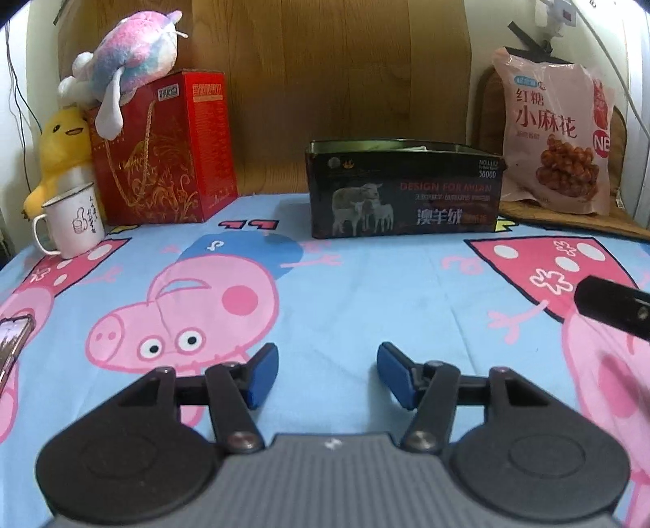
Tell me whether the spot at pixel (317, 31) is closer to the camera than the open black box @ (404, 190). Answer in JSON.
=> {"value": false}
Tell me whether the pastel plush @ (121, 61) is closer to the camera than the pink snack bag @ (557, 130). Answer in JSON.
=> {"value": true}
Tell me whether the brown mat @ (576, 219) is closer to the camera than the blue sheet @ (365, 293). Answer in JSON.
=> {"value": false}
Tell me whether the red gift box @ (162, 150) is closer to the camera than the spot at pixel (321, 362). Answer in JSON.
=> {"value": false}
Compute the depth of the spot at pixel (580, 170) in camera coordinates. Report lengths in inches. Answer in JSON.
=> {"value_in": 11.6}
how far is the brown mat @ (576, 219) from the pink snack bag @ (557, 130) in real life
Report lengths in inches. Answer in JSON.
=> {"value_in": 4.9}
